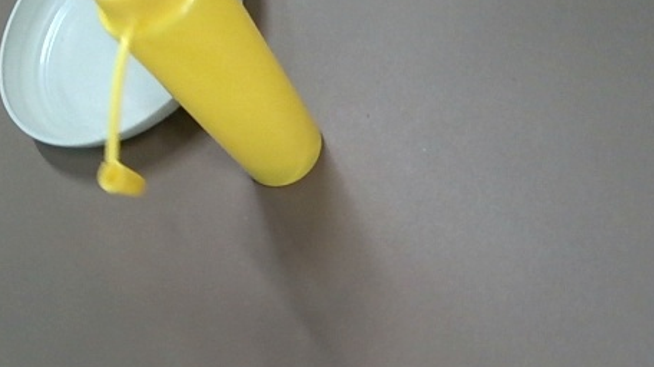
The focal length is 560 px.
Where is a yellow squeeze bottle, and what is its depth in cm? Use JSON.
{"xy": [169, 5], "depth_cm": 18.6}
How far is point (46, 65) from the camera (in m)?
0.405
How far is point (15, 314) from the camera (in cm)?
36.4
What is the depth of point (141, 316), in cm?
32.6
